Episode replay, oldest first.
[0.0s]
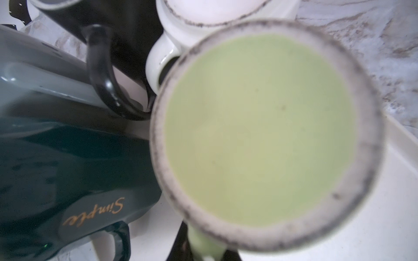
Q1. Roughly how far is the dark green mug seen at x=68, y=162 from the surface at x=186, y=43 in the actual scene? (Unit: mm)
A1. 83 mm.

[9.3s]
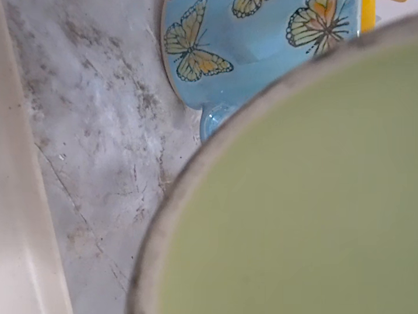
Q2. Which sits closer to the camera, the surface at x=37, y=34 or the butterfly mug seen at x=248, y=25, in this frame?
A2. The surface at x=37, y=34.

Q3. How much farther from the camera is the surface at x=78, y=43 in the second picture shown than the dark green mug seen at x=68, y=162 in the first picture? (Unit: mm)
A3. 112 mm.

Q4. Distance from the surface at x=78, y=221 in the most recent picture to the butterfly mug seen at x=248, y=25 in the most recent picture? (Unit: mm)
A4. 134 mm.

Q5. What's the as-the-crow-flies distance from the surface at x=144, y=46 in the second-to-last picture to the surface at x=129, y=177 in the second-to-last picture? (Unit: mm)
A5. 87 mm.

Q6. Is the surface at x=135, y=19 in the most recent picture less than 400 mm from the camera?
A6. Yes.

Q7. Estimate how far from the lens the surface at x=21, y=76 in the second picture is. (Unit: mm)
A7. 157 mm.

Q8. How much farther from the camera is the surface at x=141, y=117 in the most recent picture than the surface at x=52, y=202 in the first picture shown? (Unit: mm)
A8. 167 mm.

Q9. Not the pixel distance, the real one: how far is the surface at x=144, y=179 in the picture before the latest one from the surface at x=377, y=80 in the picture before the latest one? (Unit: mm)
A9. 207 mm.

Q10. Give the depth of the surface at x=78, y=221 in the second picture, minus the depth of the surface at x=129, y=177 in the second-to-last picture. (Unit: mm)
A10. 77 mm.

